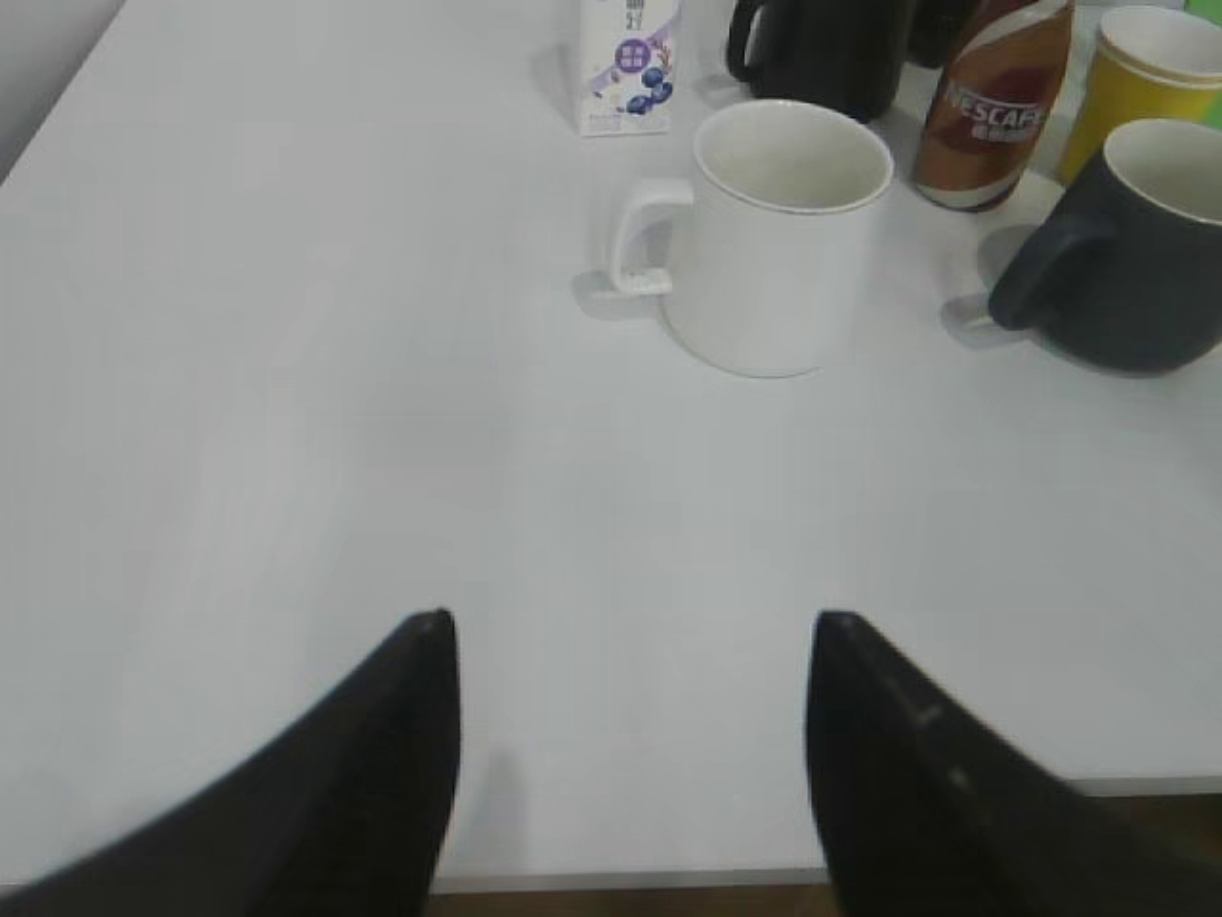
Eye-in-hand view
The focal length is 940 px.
Determine the physical width of the cup located at (778, 209). [cm] Digits only.
Answer:
10.2
Tell me the distance from the camera to the cup located at (778, 209). [cm] Digits only.
Answer:
35.7
